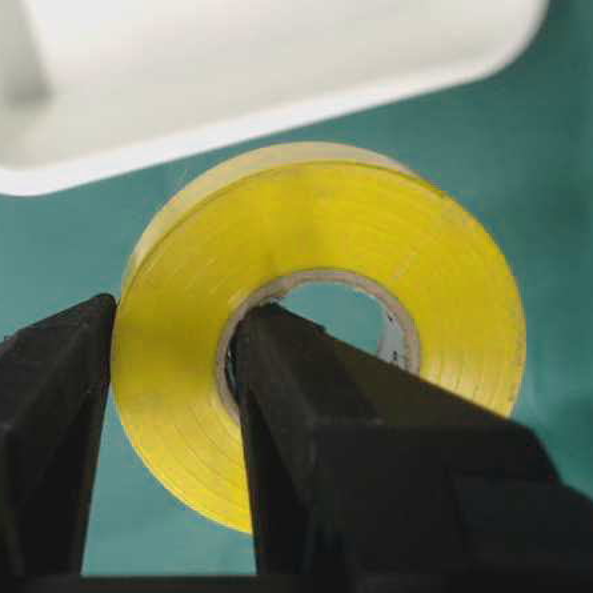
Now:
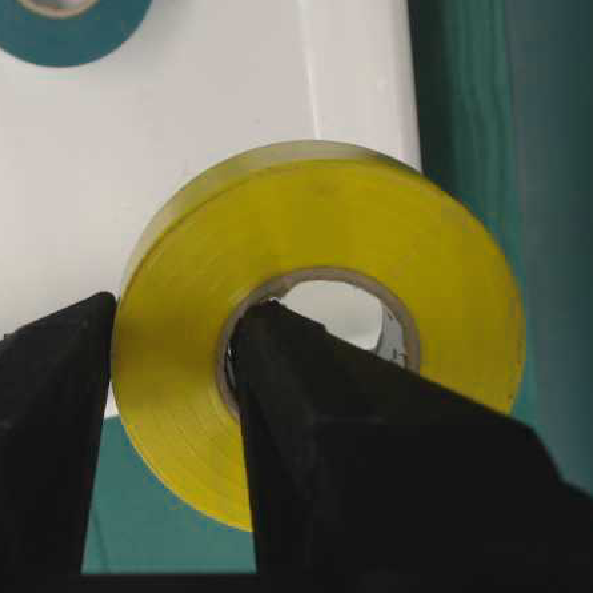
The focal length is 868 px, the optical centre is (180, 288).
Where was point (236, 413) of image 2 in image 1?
moved
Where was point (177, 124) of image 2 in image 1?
out of view
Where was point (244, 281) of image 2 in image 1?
moved
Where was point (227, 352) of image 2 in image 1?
moved
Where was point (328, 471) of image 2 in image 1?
on the gripper
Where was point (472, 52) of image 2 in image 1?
out of view
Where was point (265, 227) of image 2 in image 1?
moved
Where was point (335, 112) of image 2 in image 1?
out of view
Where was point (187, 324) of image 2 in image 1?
moved
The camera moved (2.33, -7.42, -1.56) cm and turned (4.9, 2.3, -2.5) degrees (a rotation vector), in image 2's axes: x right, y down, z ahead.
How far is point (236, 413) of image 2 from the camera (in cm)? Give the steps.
Match in image 1: it moved, so can't triangulate
Depth ≈ 14.8 cm
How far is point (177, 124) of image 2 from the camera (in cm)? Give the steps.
Match in image 1: out of view, so can't triangulate
Depth ≈ 33.7 cm
